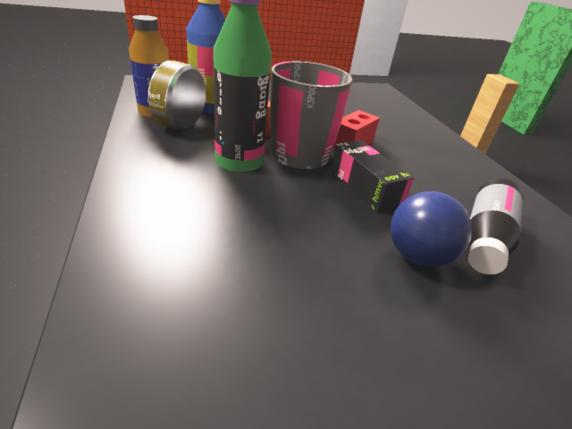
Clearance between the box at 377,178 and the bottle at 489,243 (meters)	0.065
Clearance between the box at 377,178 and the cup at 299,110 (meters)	0.010
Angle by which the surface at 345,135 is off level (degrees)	90
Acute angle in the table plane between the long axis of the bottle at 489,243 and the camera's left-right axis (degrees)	59
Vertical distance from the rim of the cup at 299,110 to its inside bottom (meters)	0.103
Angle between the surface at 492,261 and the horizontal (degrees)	90
